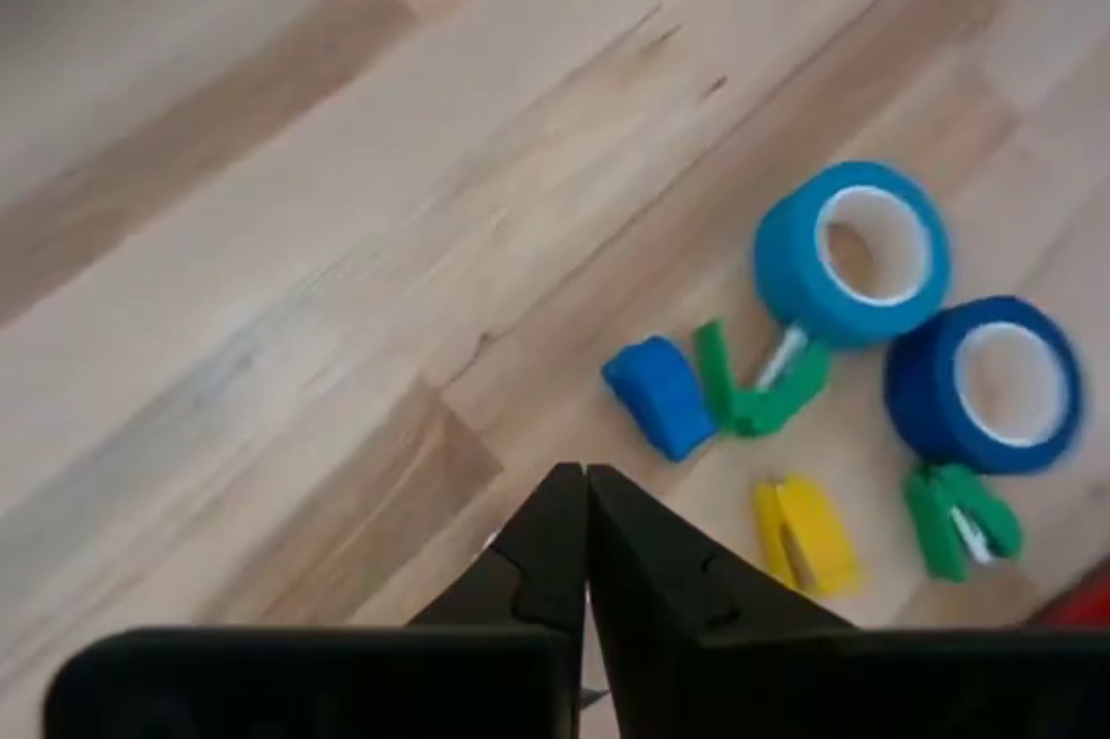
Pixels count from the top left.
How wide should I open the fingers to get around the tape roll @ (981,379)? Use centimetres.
6.5 centimetres

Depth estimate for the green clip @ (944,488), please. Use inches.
9.0 inches

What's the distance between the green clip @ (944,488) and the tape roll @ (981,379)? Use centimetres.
4.0 centimetres

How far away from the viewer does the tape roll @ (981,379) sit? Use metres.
0.228 metres

